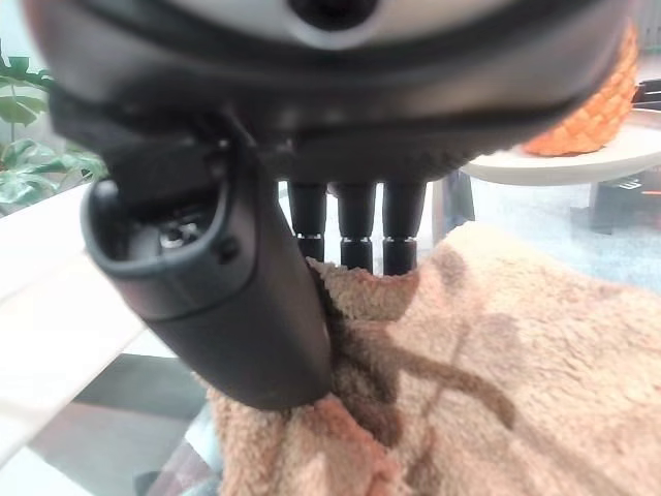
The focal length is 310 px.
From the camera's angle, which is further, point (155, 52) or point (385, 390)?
point (385, 390)

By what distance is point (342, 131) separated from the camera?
0.179 ft

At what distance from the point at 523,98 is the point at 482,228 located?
0.069 m

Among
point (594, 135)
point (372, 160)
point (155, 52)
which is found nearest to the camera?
point (155, 52)

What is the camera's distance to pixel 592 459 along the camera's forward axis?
0.226ft

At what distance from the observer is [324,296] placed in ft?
0.302

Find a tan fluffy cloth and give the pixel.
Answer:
[496, 372]

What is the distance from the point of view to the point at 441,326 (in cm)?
8.9

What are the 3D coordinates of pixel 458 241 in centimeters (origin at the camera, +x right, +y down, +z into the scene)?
(4.5, -0.5, 11.0)

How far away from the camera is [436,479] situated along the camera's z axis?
7.3 cm

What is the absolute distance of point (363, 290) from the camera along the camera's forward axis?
9.1cm

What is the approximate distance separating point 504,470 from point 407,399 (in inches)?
1.00

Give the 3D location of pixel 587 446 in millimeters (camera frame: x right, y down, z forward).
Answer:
(59, 44, 70)

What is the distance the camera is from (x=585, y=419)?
0.073 m

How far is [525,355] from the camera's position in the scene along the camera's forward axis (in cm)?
8.3

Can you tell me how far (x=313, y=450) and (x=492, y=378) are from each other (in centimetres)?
4.8

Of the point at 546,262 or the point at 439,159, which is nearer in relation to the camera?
the point at 439,159

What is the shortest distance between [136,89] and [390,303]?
0.244ft
